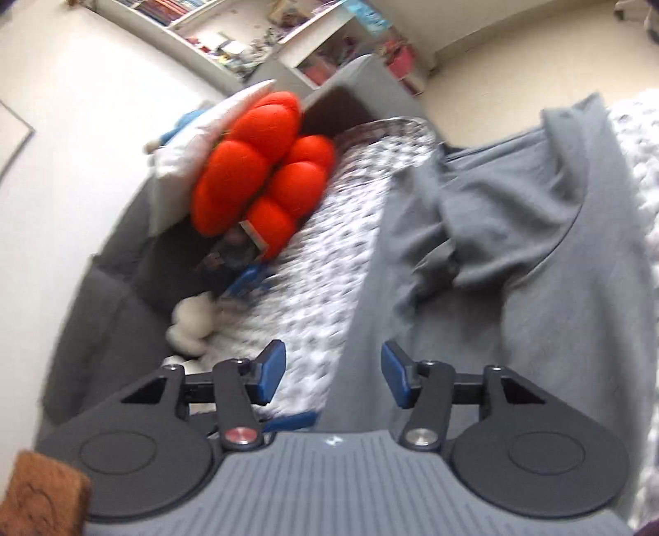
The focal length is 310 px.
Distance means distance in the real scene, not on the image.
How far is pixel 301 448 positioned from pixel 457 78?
5.966 feet

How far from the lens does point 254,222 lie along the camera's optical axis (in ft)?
1.943

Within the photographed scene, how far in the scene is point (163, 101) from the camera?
1020 millimetres

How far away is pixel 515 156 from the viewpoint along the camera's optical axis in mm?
250

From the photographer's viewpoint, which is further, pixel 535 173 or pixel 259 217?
pixel 259 217

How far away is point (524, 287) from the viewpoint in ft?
0.592

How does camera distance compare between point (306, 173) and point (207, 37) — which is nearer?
point (306, 173)

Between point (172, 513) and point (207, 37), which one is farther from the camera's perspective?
point (207, 37)

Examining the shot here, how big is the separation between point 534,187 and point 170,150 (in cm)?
61.8

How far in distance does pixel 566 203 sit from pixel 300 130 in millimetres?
642

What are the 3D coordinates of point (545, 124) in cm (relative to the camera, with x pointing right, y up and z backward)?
(20.6, 14.2, -21.3)

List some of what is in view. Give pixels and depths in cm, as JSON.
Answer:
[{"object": "white plush toy", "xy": [191, 325], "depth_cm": 68.2}, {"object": "cushion", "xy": [263, 164], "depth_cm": 56.4}]

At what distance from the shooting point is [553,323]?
15.4 centimetres

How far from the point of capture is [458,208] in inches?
10.09

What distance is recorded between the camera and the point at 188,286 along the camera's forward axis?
807 millimetres

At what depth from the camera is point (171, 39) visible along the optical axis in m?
0.949

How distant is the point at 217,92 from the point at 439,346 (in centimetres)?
145.9

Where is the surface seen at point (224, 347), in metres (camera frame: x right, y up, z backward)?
(-0.232, -0.162, -0.626)
